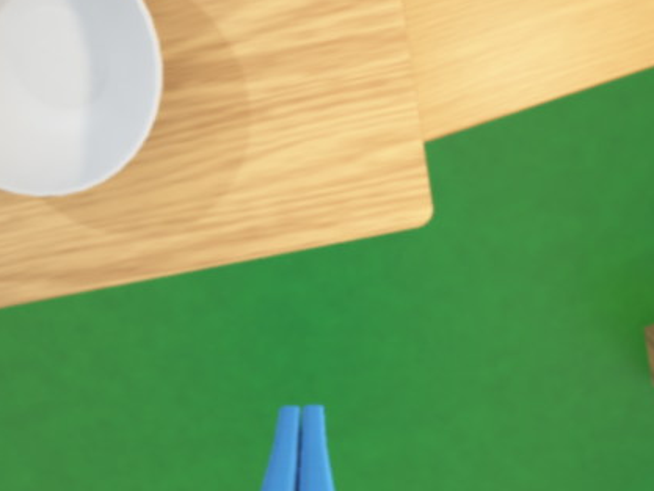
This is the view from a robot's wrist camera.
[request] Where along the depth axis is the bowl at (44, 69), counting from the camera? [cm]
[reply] It's roughly 44.8 centimeters from the lens.
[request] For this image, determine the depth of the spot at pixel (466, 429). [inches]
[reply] The camera is 63.9 inches from the spot at pixel (466, 429).
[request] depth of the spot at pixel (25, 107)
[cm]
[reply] The spot at pixel (25, 107) sits about 45.6 centimeters away.
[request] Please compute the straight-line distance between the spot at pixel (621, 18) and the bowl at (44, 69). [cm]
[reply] About 46.0 centimeters.
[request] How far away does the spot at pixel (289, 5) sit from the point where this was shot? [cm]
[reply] Estimated at 43.4 centimeters.
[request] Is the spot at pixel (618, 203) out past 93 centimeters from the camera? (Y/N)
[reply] Y.
